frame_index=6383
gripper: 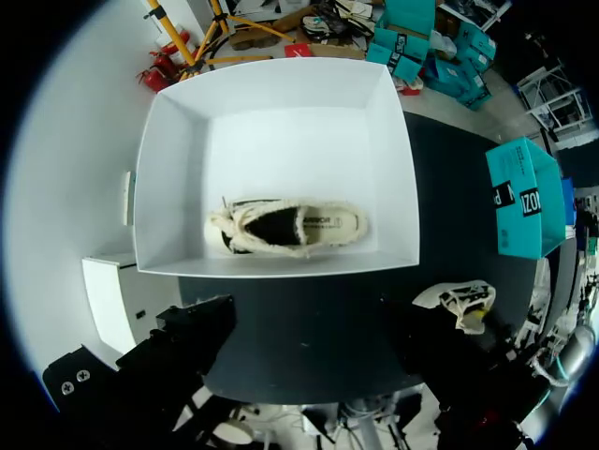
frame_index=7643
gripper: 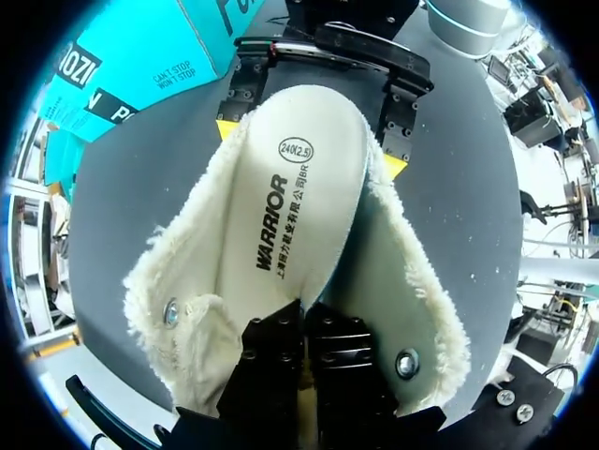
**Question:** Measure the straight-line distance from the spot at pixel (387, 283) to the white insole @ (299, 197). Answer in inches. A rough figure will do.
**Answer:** 2

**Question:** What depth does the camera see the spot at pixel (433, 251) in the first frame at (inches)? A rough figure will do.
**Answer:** 14

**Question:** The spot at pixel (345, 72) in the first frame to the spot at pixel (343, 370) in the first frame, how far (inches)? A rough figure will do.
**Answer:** 22

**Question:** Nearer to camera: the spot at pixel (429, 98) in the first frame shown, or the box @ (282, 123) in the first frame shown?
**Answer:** box @ (282, 123) in the first frame shown

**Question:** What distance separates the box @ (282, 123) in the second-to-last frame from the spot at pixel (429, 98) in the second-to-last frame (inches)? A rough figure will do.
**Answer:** 56

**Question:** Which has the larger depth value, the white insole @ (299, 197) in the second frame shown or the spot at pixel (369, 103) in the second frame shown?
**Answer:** spot at pixel (369, 103) in the second frame shown

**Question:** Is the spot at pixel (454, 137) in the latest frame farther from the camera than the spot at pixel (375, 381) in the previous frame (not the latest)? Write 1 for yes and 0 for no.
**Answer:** 0

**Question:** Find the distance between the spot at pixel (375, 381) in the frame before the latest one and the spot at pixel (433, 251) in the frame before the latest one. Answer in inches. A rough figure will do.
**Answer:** 13

